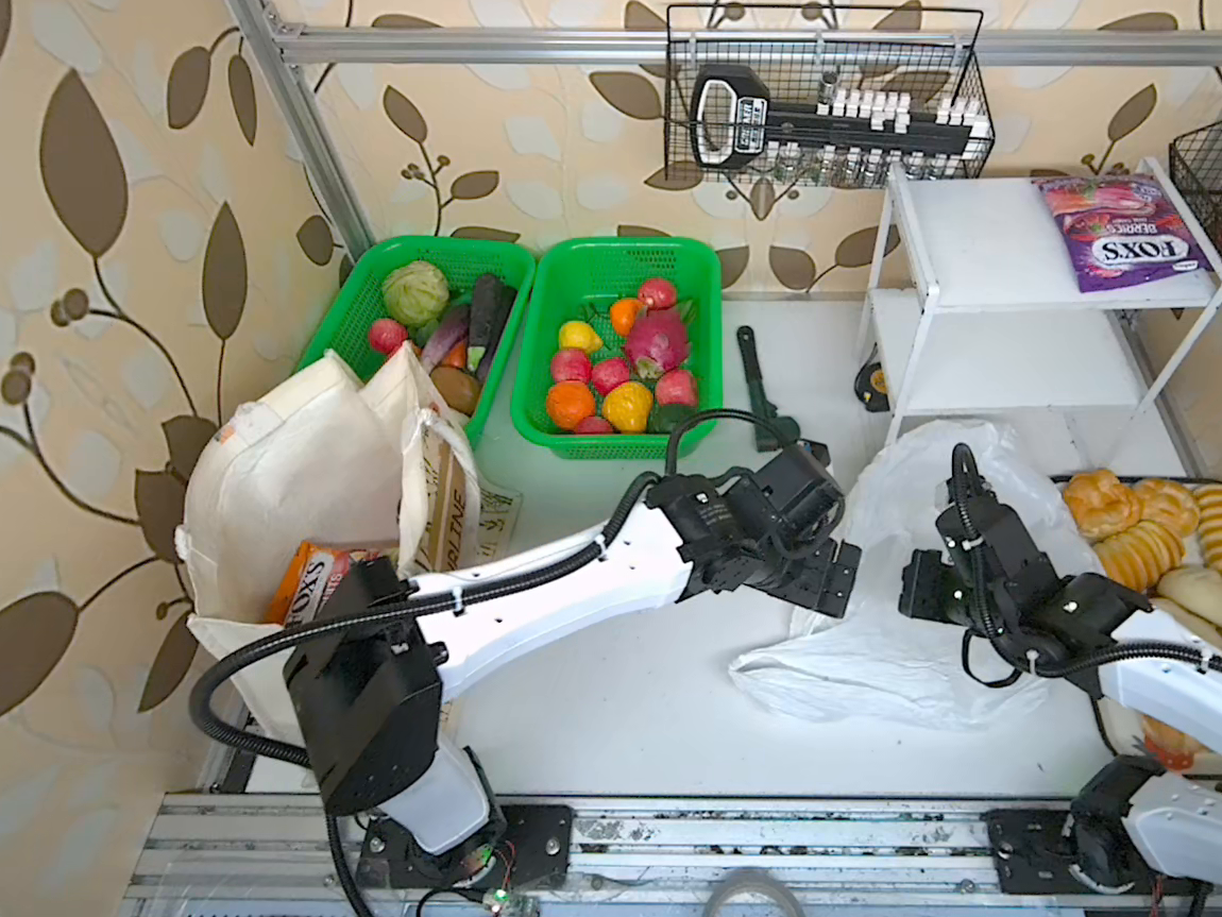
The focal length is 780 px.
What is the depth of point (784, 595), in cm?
70.3
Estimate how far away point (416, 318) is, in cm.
112.8
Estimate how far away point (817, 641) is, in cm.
84.7
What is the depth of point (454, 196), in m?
1.125
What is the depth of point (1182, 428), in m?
1.125
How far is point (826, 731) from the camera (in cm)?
80.2
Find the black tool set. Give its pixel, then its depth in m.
(734, 118), 0.849 m
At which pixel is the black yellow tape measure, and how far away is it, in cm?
(867, 384), 109.9 cm
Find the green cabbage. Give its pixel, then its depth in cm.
(416, 292), 111.9 cm
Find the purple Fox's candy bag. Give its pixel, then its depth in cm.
(1121, 231), 78.8 cm
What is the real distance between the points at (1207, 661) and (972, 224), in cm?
46.7
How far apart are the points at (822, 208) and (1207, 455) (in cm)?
63.9
